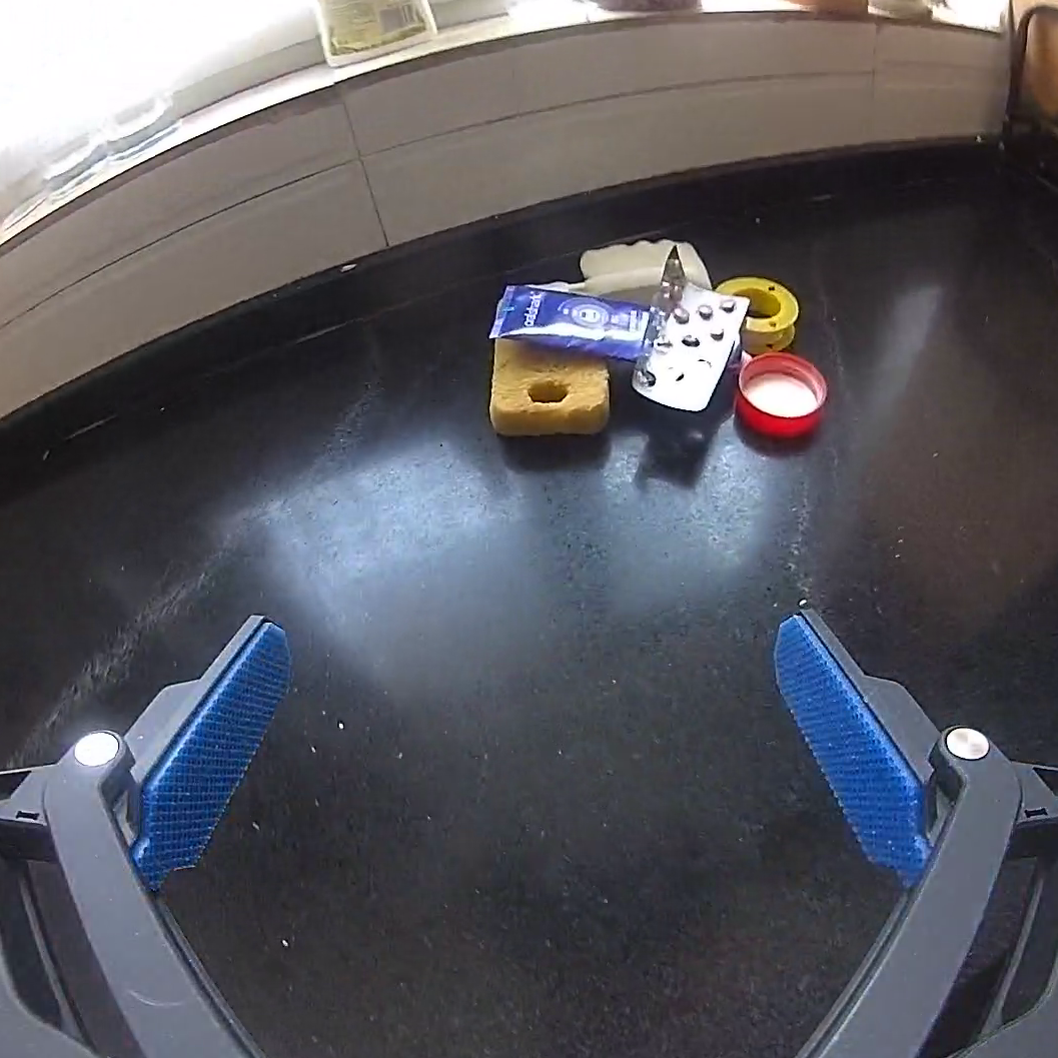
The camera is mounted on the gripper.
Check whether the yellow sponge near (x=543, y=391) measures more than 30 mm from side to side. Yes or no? yes
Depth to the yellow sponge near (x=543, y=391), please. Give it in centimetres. Around 33.5 cm.
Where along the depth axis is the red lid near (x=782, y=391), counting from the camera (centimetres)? It's roughly 32.9 cm from the lens.
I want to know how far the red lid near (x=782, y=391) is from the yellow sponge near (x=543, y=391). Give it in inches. The distance is about 5.4 in.
